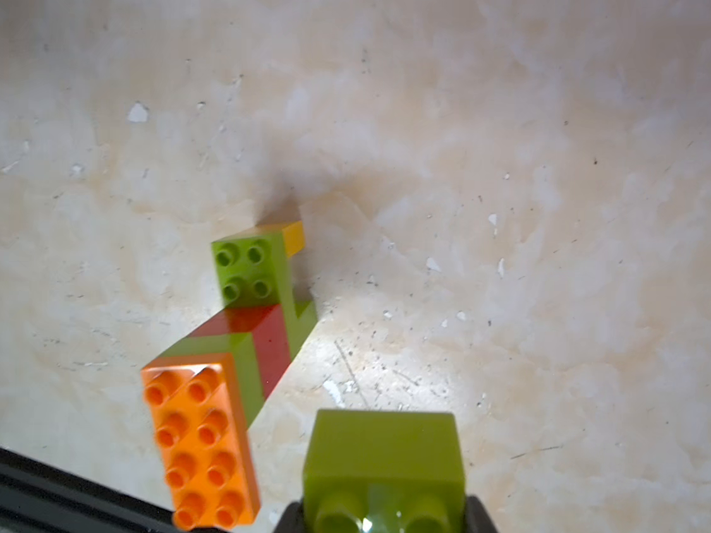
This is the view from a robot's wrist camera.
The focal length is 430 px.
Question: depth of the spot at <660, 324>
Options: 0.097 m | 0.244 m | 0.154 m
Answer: 0.244 m

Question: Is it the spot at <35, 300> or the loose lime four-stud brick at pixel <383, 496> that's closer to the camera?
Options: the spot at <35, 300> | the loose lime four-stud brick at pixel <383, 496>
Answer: the loose lime four-stud brick at pixel <383, 496>

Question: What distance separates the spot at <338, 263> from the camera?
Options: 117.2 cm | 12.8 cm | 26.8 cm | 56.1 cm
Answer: 26.8 cm

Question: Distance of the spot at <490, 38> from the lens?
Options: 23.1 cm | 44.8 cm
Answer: 23.1 cm

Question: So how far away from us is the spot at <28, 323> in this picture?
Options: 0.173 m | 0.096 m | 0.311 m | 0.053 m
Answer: 0.311 m

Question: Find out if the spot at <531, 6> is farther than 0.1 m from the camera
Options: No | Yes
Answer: Yes

